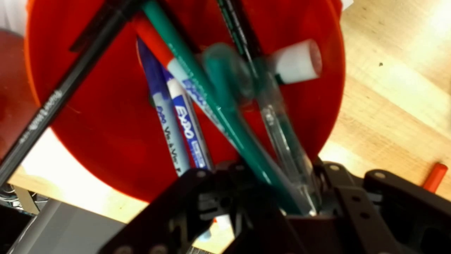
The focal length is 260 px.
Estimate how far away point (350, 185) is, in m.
0.112
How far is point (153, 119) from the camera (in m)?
0.176
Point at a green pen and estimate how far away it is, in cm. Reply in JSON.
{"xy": [218, 96], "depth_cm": 11.2}
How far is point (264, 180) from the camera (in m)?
0.116
